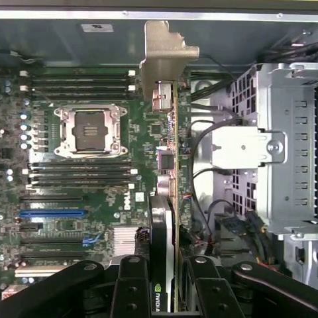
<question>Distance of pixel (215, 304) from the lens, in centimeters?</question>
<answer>~7.5 cm</answer>
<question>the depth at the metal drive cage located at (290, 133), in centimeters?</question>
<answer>~30.5 cm</answer>
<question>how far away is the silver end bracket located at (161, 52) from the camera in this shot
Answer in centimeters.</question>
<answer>~12.4 cm</answer>
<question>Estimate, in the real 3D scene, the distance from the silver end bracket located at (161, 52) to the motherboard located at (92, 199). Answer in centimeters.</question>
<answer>~28.5 cm</answer>
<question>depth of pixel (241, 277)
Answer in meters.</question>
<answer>~0.096 m</answer>
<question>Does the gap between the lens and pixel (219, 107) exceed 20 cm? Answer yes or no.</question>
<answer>yes</answer>
